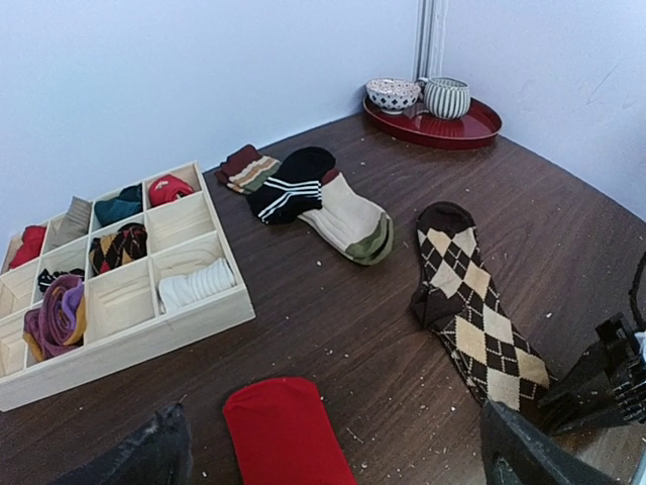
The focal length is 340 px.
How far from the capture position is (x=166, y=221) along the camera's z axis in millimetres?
398

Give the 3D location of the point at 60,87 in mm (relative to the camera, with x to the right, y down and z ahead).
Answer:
(-367, -221, 318)

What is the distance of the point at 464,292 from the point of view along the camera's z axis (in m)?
0.339

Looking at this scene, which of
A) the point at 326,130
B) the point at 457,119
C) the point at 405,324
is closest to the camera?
the point at 405,324

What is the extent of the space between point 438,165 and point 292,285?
1.091 feet

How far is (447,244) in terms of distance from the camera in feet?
1.282

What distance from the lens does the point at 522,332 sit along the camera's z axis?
31.3 cm

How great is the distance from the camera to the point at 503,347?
0.961ft

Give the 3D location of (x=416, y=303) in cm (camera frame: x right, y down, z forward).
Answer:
(8.6, 5.3, 33.9)

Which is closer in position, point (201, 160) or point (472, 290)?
point (472, 290)

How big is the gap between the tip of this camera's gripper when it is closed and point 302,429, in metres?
0.182

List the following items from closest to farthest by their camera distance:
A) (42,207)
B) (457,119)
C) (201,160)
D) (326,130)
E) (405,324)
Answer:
(405,324), (42,207), (201,160), (326,130), (457,119)

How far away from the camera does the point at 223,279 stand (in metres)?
0.310

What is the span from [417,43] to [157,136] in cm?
63.6

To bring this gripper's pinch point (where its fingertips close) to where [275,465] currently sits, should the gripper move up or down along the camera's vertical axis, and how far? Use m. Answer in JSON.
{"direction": "down", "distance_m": 0.114}

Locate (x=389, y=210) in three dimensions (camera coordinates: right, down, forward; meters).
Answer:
(0.076, -0.055, 0.452)

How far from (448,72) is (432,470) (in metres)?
0.831

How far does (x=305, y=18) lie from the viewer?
50.6 cm

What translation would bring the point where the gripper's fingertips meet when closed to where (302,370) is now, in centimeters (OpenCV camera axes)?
(-2.9, 5.6, 20.4)

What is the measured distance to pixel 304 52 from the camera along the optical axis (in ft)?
1.790

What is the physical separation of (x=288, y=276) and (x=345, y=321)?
0.284ft

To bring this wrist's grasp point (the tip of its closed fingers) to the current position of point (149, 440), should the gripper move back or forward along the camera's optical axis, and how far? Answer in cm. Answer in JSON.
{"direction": "back", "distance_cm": 2.3}

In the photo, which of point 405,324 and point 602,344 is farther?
point 405,324

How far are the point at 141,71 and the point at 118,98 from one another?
2.02 inches

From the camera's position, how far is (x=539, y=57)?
1.730 feet

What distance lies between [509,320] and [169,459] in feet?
1.092

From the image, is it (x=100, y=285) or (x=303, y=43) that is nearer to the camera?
(x=100, y=285)
